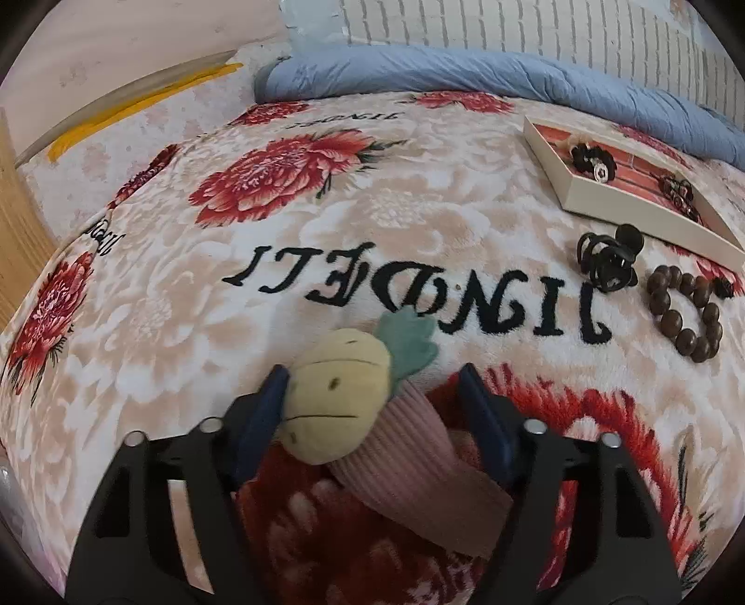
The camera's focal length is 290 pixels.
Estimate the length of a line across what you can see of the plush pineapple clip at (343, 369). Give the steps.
Physical size ≈ 3.4 cm
Opposite edges: (315, 345), (384, 405)
Apparent size = √((384 - 315)² + (405 - 345)²) = 91 px
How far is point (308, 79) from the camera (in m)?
0.704
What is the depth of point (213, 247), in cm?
23.6
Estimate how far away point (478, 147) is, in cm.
31.7
